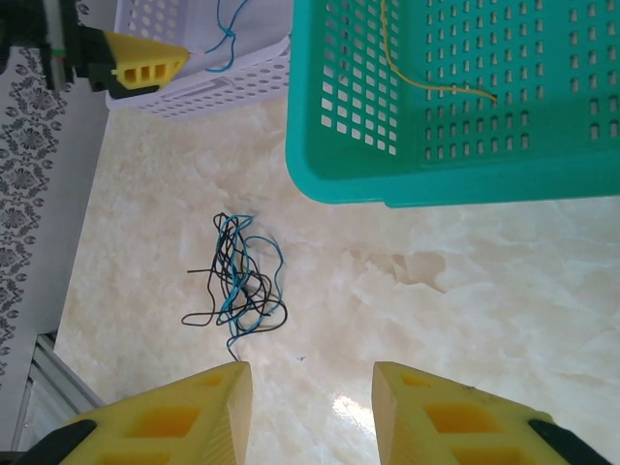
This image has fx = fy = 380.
From the current fingertip position, the teal basket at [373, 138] is reached by moving 1.7 inches right, 0.8 inches up and 7.6 inches forward.
